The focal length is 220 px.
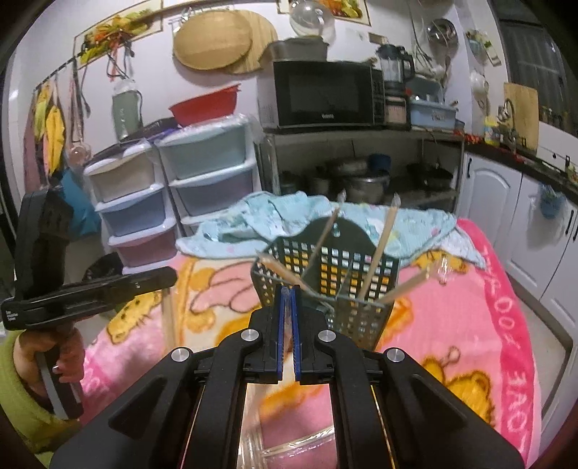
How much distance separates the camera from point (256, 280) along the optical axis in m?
0.285

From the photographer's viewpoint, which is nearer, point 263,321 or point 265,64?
point 263,321

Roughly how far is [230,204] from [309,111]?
46.3cm

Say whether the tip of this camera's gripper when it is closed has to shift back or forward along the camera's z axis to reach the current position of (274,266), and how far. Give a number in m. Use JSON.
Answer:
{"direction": "forward", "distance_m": 0.076}

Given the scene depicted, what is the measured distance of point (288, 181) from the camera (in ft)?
3.474

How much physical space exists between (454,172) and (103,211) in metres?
1.892

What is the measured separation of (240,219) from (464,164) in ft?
4.388

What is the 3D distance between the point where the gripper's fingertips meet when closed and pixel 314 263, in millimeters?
170

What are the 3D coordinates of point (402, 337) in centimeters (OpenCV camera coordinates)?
(17.1, 14.8, 27.1)

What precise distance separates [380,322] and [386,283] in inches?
2.70

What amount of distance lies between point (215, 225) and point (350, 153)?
94.0 cm

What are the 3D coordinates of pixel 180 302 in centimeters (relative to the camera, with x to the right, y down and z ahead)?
(-20.8, 12.8, 38.6)

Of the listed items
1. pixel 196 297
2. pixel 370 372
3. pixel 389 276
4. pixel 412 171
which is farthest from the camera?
pixel 412 171

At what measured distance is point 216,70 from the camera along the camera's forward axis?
0.797m

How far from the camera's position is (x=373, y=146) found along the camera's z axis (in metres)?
1.206

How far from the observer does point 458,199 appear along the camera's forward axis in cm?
110.0

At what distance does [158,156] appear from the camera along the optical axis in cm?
69.0

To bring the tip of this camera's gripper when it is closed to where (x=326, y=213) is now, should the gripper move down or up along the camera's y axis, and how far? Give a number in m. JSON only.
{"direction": "up", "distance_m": 0.092}

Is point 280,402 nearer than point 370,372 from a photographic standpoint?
No

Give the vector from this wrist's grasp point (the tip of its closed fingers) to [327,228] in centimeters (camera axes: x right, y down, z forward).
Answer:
(4.9, -4.7, 14.0)

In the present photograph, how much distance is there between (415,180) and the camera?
117.1 cm

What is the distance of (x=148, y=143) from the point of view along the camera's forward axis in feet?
2.060

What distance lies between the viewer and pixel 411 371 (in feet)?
0.183

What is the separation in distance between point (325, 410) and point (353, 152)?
126.1cm

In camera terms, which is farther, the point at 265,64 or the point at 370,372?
the point at 265,64

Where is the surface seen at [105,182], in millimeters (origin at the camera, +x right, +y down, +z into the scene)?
(-711, -214, 635)

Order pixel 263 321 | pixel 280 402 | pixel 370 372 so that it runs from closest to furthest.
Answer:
1. pixel 370 372
2. pixel 263 321
3. pixel 280 402
